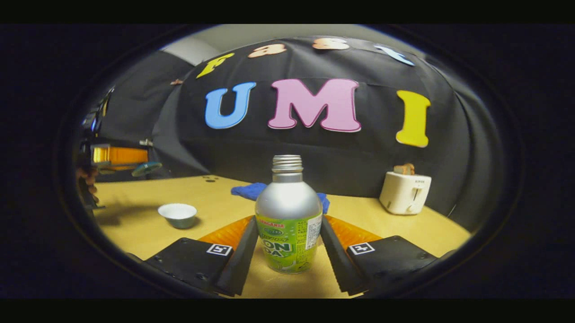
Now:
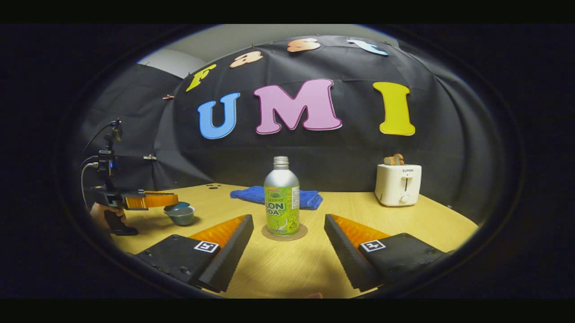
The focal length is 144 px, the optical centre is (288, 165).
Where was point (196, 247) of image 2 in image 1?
on the gripper
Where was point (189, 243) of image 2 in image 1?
on the gripper
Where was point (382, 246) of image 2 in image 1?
on the gripper
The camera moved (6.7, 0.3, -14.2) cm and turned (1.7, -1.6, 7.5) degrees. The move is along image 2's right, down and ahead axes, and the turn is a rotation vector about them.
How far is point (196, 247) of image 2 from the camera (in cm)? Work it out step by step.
Match in image 1: it moves with the camera, so can't triangulate
Depth ≈ 6.7 cm
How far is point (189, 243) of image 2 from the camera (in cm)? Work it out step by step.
Match in image 1: it moves with the camera, so can't triangulate
Depth ≈ 7.0 cm
